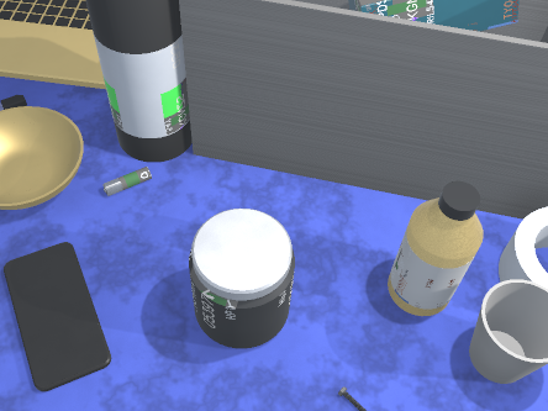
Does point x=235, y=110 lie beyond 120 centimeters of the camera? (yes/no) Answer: no
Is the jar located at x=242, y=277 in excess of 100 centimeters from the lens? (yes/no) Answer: no
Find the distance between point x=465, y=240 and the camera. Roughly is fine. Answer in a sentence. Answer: I'd estimate 53 centimeters.
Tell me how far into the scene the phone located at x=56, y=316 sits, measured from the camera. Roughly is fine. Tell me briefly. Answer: Estimated at 60 centimeters.
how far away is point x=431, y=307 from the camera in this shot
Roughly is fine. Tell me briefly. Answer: Roughly 61 centimeters from the viewpoint.
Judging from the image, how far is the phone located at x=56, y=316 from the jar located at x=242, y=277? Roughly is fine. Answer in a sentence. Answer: That's roughly 20 centimeters.
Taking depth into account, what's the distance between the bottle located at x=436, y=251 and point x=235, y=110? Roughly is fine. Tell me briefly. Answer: Somewhere around 25 centimeters.
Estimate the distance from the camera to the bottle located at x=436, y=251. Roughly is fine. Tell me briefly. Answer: Depth: 54 centimeters.
